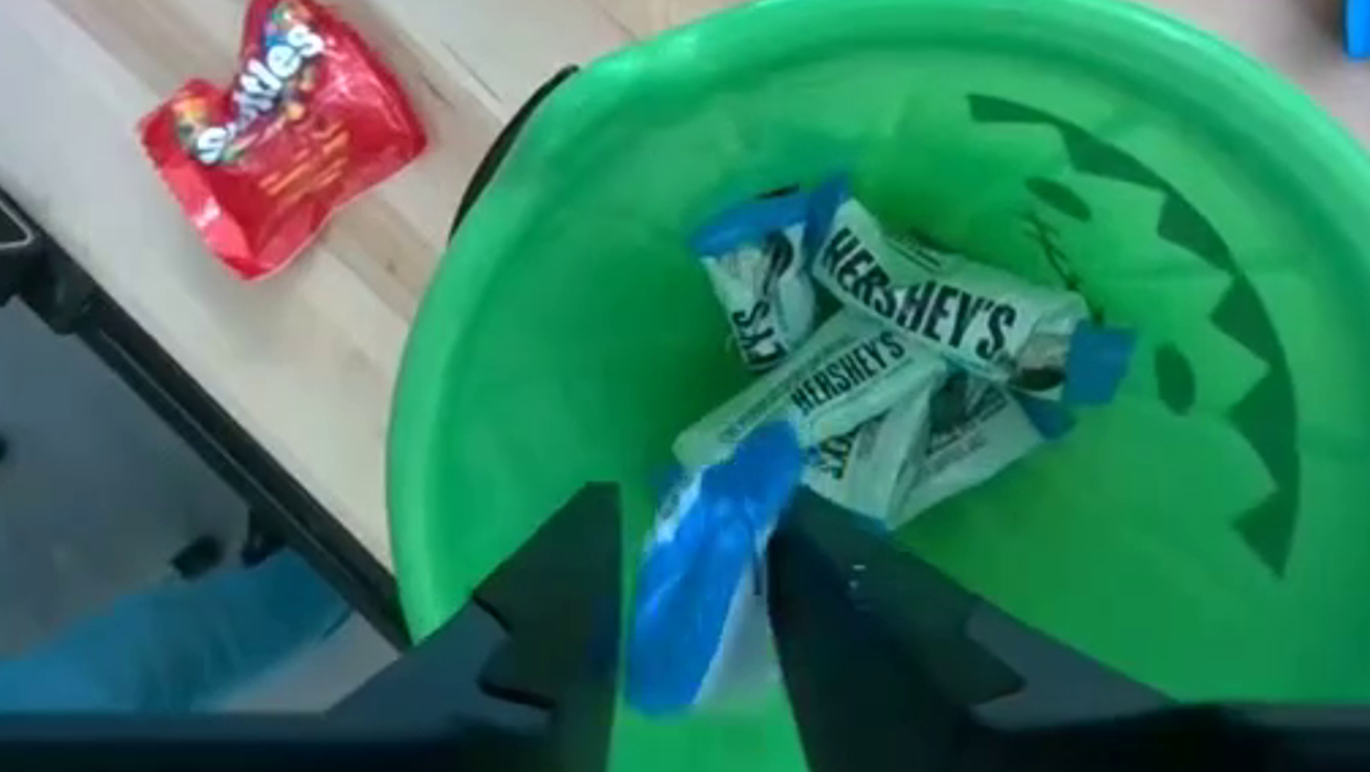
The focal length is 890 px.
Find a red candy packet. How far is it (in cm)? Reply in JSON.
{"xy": [270, 145], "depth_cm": 27.4}
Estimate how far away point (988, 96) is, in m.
0.143
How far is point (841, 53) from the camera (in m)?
0.130
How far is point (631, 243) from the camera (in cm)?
17.5
